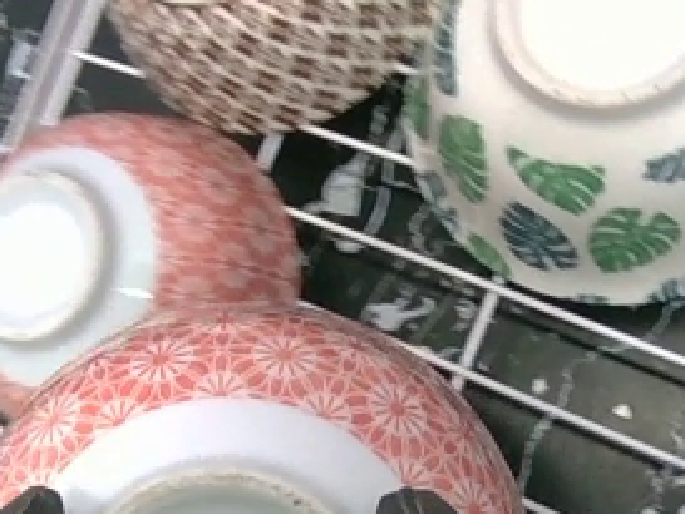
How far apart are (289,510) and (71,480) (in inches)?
1.40

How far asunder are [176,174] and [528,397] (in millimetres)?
131

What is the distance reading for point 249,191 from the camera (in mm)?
297

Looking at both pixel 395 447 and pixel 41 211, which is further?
pixel 41 211

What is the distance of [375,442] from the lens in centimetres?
15.8

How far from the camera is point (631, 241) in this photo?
0.252 metres

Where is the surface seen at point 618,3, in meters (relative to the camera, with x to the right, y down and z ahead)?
(0.062, -0.056, 0.237)

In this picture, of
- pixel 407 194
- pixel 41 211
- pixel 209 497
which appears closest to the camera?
pixel 209 497

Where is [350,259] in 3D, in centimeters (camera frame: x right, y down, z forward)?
(0.2, 0.1, 34.9)

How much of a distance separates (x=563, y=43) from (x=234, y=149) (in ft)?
0.365

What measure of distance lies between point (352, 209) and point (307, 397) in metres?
0.198

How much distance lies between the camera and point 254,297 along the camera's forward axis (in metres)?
0.286

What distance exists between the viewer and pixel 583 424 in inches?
12.20

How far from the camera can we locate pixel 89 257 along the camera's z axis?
26.4cm

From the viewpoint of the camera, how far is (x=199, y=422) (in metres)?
0.153

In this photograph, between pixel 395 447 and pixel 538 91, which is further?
pixel 538 91

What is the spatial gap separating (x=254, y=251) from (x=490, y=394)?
9.4 centimetres

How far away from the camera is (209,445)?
15.0 centimetres

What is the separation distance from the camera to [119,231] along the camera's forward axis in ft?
0.881

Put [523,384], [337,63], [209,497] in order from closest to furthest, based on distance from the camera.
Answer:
[209,497], [337,63], [523,384]

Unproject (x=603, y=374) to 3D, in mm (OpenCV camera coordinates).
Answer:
(82, 37, 313)

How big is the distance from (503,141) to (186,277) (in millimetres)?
91

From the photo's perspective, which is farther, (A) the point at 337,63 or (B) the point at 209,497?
(A) the point at 337,63
